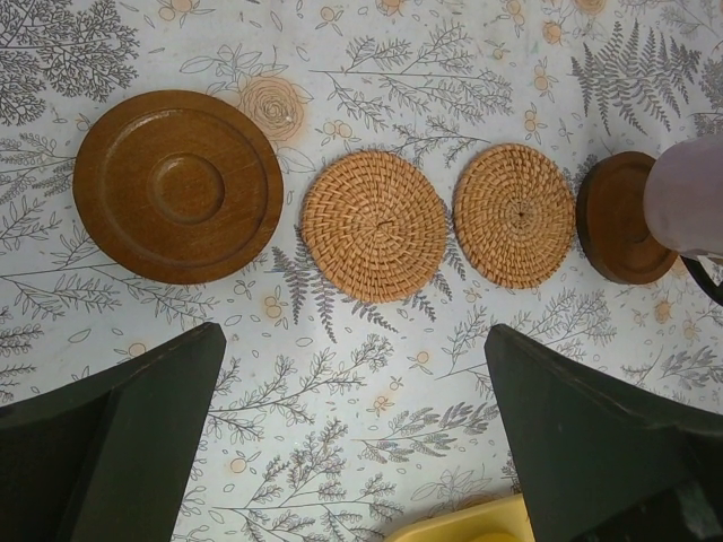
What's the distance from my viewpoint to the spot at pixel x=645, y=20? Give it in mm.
Around 379 millimeters.

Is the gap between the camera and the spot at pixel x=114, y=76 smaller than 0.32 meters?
Yes.

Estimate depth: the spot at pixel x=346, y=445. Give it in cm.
Around 28.1 centimeters.

